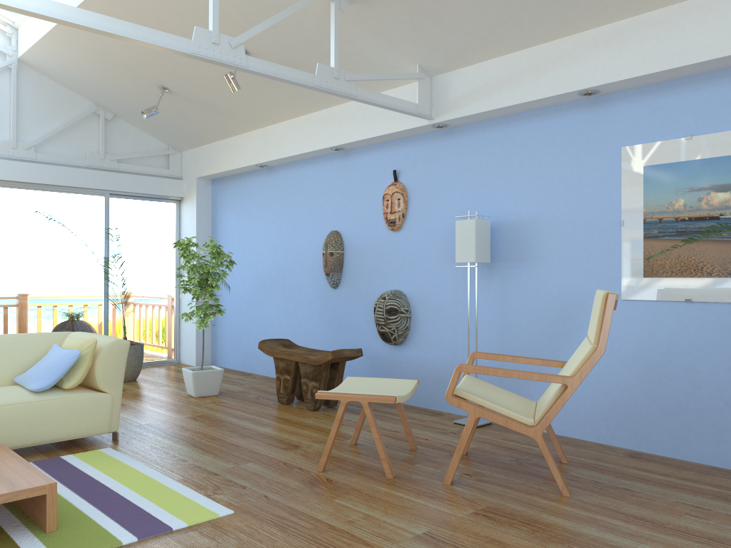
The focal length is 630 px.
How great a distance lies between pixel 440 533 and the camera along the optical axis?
2.58 metres

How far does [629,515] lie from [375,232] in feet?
10.6

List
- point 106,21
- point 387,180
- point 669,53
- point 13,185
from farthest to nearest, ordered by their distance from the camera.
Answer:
point 13,185, point 387,180, point 669,53, point 106,21

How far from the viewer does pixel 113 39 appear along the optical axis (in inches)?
217

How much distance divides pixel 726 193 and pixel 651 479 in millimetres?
1599

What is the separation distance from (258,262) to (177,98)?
72.3 inches

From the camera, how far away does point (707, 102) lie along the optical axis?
3.54 metres

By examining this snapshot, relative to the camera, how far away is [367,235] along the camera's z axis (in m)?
5.55

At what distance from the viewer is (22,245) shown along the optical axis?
6.45 meters

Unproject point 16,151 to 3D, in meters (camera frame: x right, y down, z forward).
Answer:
(-3.52, -1.23, 6.39)

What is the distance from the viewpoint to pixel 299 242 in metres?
6.26

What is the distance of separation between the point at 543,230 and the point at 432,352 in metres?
1.35

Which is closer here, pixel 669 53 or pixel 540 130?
pixel 669 53

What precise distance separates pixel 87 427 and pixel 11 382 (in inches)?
28.3

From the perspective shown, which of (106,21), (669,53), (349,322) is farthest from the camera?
(349,322)

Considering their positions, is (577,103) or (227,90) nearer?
(577,103)

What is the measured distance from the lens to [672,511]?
9.26 ft

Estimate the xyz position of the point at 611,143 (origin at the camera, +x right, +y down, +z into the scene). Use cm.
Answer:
(153, -82, 395)

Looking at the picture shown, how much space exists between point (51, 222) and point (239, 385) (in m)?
2.69

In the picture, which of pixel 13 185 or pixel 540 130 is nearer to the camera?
pixel 540 130

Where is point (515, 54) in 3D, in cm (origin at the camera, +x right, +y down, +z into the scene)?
(100, -147, 423)

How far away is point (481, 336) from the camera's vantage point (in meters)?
4.66

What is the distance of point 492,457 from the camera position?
3.67 m
